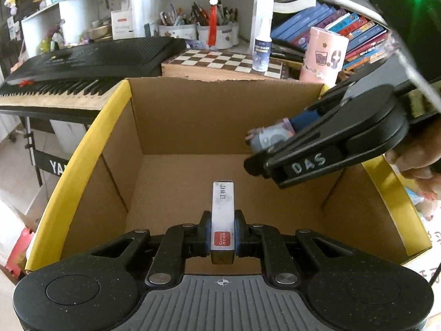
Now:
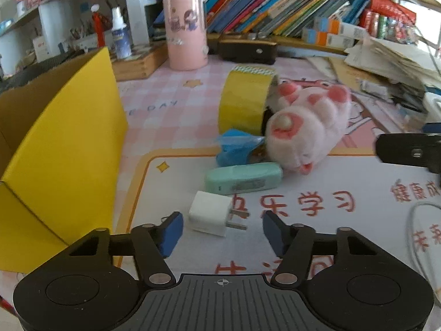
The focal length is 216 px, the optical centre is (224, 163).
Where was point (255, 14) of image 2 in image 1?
[360, 57]
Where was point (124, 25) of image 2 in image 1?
[270, 39]
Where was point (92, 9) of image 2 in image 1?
[211, 2]
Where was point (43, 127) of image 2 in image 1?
[403, 195]
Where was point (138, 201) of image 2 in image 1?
hidden
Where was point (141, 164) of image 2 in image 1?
hidden
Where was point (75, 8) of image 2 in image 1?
out of view
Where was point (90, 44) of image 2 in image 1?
[183, 35]
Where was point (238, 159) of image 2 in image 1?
hidden
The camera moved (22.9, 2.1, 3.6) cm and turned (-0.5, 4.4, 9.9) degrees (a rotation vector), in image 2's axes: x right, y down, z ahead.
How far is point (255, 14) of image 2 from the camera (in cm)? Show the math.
Match in image 1: (360, 57)
Lens distortion: too large to triangulate
Depth by eye ≈ 48.9 cm
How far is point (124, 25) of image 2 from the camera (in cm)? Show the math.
Match in image 1: (270, 39)
Lens distortion: too large to triangulate
Depth by eye ≈ 34.6 cm
